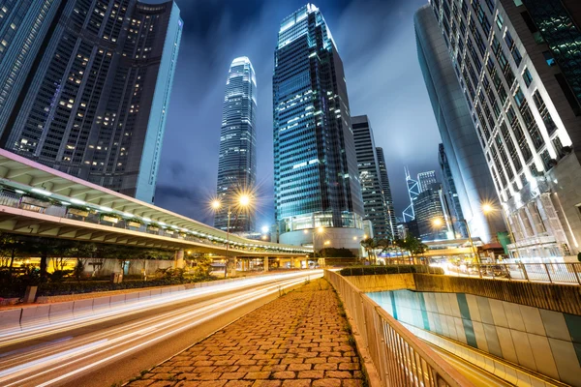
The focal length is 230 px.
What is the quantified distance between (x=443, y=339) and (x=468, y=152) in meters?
72.0

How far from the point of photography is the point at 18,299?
51.4 ft

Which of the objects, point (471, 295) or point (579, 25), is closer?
point (471, 295)

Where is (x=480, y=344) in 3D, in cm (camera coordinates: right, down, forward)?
(1126, 897, 1373)

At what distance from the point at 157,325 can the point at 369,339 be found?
9.17m

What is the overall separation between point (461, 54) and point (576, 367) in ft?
212

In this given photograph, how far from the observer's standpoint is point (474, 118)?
58750 mm

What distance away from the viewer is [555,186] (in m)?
27.5

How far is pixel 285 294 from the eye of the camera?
17.3m

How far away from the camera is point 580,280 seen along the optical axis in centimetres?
981

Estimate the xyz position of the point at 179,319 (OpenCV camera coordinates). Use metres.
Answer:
(-5.17, 5.89, 10.82)

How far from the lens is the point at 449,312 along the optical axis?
16.7 meters

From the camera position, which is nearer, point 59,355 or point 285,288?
point 59,355

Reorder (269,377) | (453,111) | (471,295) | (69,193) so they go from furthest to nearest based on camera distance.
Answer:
(453,111)
(69,193)
(471,295)
(269,377)

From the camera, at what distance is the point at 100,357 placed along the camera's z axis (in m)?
6.21

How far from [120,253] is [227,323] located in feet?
104

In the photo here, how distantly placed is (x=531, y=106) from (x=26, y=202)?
170 ft

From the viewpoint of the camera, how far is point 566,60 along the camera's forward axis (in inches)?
1005

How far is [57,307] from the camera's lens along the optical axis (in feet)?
39.9

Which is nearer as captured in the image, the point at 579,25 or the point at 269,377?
the point at 269,377

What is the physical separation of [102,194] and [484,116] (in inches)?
2629

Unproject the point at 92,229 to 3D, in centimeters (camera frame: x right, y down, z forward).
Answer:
(-1764, 324, 2067)

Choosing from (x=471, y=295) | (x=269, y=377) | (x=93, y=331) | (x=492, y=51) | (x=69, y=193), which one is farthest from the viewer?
(x=492, y=51)
